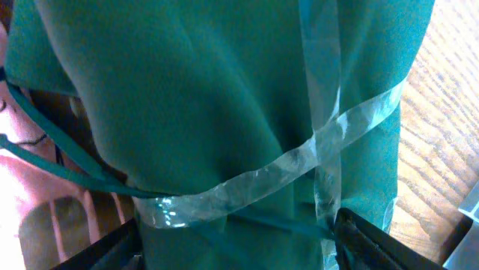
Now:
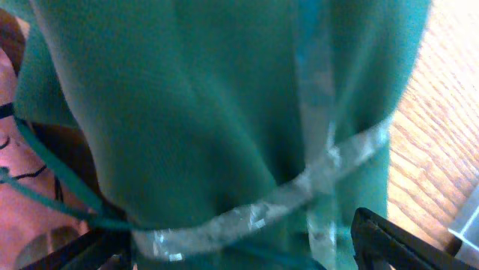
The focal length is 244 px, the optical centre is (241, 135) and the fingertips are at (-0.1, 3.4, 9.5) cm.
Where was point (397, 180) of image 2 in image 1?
[406, 157]
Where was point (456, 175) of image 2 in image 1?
[468, 152]
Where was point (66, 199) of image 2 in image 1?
[66, 165]
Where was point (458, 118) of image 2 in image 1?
[472, 92]
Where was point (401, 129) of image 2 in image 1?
[411, 103]
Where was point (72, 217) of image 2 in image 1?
[75, 186]
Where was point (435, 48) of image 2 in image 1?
[448, 15]
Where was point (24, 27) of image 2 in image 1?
out of view
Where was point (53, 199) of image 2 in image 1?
[54, 163]
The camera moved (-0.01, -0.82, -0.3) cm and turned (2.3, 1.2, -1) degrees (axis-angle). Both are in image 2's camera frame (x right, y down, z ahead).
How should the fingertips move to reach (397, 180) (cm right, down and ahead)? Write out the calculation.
Match in image 1: (406, 157)
Lens distortion: small
With the camera's turn undone = (406, 157) rotated by (-2.3, -1.2, 1) degrees = (399, 169)
Disparity in y = 169 - 180 = -11 px
Pixels from centre = 169 - 135 = 34 px
Depth = (focal length * move down - pixels from centre * move ahead) / disparity = (244 * (-0.82) - 34 * (-0.3)) / (-11) = (-200.08 - (-10.2)) / (-11) = -189.88 / (-11) = 17.3 cm
Right of the camera = (x - centre x) * depth / focal length = (397 - 241) * 17.3 / 244 = 11.1 cm
Down from the camera = (y - centre y) * depth / focal length = (180 - 135) * 17.3 / 244 = 3.2 cm
From the fingertips = (right, down, depth) - fingertips = (11.1, 3.2, 17.3) - (-0.1, 3.4, 9.5) = (11.2, -0.2, 7.8) cm
Between the fingers? no
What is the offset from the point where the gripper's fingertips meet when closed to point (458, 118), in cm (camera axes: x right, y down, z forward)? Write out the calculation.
Match in image 1: (472, 92)
Lens distortion: small
With the camera's turn undone = (472, 92) rotated by (-2.3, -1.2, 1) degrees = (462, 107)
Disparity in y = 107 - 118 = -11 px
Pixels from centre = 107 - 135 = -28 px
Depth = (focal length * move down - pixels from centre * move ahead) / disparity = (244 * (-0.82) - (-28) * (-0.3)) / (-11) = (-200.08 - 8.4) / (-11) = -208.48 / (-11) = 19.0 cm
Right of the camera: about 17.1 cm
Down from the camera: about -1.4 cm
From the fingertips = (right, down, depth) - fingertips = (17.1, -1.4, 19.0) - (-0.1, 3.4, 9.5) = (17.2, -4.8, 9.5) cm
Between the fingers? no
